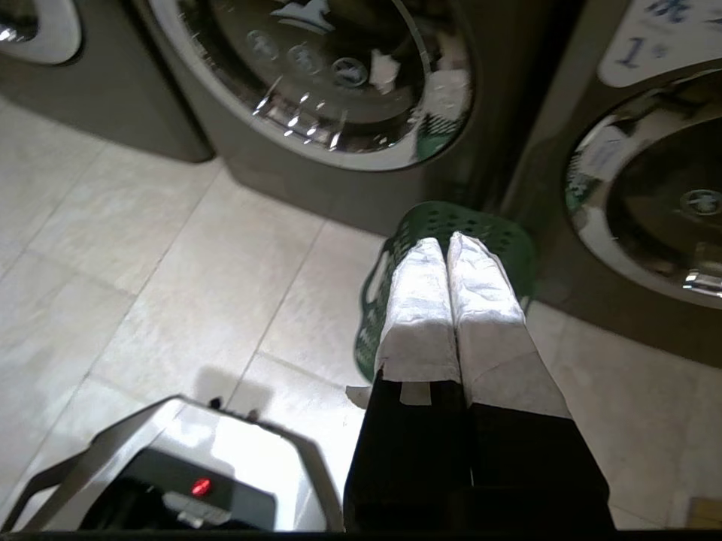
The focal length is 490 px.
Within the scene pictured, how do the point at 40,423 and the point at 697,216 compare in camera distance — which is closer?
the point at 697,216

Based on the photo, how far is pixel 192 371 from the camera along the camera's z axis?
1.199m

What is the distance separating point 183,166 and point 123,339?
0.502 meters

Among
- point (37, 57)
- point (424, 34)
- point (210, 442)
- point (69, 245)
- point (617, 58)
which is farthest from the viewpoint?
point (69, 245)

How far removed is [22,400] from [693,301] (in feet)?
4.815

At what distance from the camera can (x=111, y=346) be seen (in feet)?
4.048

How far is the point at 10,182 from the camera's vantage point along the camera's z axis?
1425mm

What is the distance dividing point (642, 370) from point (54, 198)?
1.613 m

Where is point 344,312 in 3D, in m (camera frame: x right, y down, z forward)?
(-0.041, 0.102, 1.231)

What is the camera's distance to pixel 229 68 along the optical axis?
0.913 m

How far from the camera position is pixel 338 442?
1.118 meters

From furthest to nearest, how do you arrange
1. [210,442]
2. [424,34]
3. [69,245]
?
[69,245], [210,442], [424,34]

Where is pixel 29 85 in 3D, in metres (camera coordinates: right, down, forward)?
(-0.847, -0.476, 1.313)

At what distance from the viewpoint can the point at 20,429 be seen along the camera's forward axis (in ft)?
3.857

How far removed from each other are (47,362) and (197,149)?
2.116 ft

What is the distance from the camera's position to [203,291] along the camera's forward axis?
1.271 meters

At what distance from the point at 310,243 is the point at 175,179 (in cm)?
43.5

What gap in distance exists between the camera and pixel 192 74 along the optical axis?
3.122 feet

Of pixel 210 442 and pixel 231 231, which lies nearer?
pixel 210 442

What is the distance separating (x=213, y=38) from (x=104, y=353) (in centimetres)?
79.5

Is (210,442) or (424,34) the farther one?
(210,442)

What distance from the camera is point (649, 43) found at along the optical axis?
487 mm

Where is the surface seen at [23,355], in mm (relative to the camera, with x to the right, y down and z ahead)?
(-813, 204, 1240)
